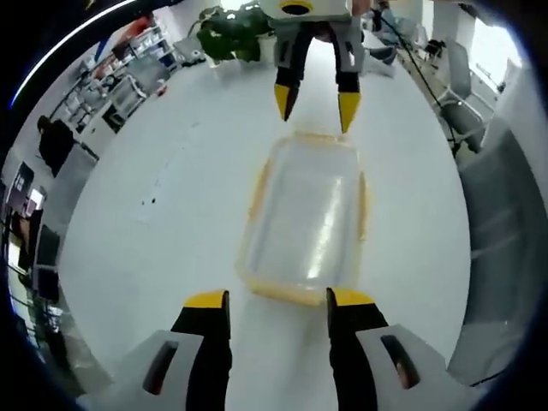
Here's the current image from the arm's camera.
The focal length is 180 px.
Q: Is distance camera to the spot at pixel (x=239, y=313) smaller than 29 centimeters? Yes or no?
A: Yes
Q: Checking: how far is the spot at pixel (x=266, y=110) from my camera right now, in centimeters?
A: Looks like 35.8 centimeters.
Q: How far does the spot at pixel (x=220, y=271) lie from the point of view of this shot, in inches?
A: Around 8.8 inches.
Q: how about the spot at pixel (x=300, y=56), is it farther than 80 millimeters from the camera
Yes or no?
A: Yes
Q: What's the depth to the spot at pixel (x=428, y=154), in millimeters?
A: It's about 254 millimeters away.
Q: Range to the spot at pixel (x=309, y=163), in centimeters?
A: Looks like 27.6 centimeters.
